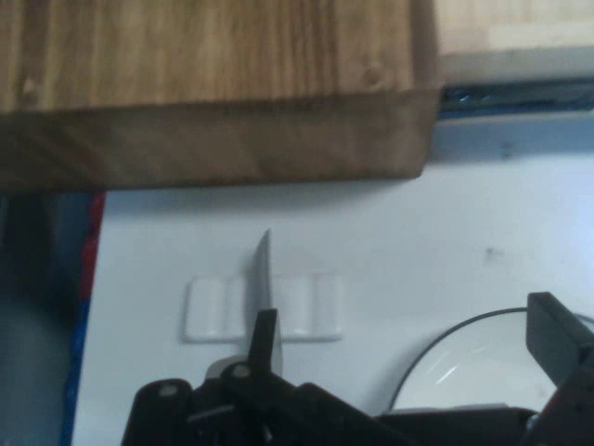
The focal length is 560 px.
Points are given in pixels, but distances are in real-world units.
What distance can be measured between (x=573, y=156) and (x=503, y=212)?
0.062m

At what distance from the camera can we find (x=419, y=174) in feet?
1.284

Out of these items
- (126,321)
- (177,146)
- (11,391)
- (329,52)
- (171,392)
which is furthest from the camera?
(11,391)

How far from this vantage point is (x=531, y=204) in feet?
1.247

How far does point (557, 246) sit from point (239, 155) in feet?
0.708

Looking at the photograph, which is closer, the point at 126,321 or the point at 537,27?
the point at 537,27

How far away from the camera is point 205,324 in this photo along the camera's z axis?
36.3cm

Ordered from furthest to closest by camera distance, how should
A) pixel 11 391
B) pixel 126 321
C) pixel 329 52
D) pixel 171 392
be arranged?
pixel 11 391, pixel 126 321, pixel 329 52, pixel 171 392

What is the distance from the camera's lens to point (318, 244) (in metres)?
0.389

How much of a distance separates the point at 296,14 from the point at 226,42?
41 millimetres

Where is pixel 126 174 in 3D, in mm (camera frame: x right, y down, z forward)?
(-119, -34, 392)

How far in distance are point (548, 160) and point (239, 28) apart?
22.7 centimetres

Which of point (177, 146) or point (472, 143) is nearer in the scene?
point (177, 146)

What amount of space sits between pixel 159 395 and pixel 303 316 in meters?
0.242

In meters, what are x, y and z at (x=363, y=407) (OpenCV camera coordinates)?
(0.041, 0.117, 0.356)

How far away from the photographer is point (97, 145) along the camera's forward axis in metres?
0.352

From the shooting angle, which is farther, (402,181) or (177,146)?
(402,181)

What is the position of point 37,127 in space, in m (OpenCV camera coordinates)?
(-0.151, -0.055, 0.330)

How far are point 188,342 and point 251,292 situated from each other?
5.8cm

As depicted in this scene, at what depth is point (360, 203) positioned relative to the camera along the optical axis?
0.394 meters

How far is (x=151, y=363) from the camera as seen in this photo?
1.241 ft

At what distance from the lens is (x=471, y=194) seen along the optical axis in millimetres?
387

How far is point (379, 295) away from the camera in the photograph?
374 mm
